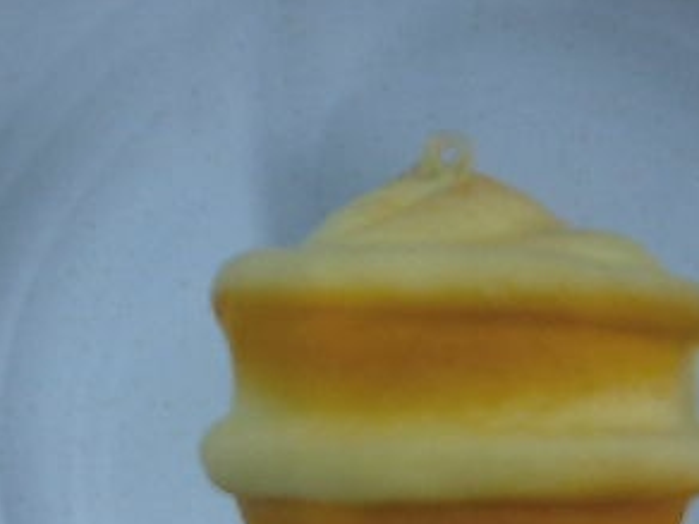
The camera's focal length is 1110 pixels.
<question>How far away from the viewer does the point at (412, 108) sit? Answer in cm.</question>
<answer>16.2 centimetres.</answer>
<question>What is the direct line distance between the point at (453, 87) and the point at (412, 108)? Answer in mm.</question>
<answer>7 millimetres.</answer>
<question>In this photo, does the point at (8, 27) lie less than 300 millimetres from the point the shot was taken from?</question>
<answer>Yes.</answer>
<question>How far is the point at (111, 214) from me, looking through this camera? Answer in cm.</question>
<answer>16.4 centimetres.</answer>
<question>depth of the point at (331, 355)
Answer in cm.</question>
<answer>11.2 centimetres.</answer>
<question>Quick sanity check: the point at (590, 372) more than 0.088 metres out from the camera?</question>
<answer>Yes.</answer>
